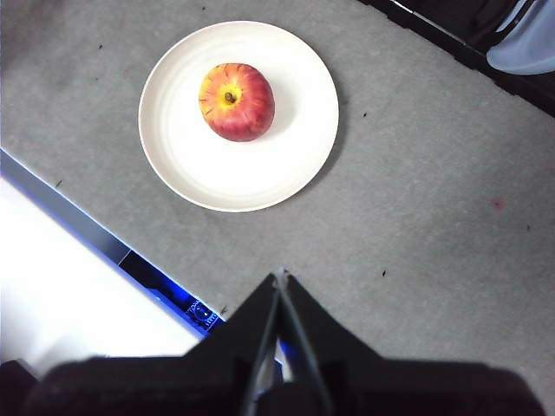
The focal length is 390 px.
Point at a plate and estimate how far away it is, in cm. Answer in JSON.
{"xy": [260, 173], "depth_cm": 39.7}
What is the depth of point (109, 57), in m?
0.430
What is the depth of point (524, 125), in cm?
40.2
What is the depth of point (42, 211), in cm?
40.4
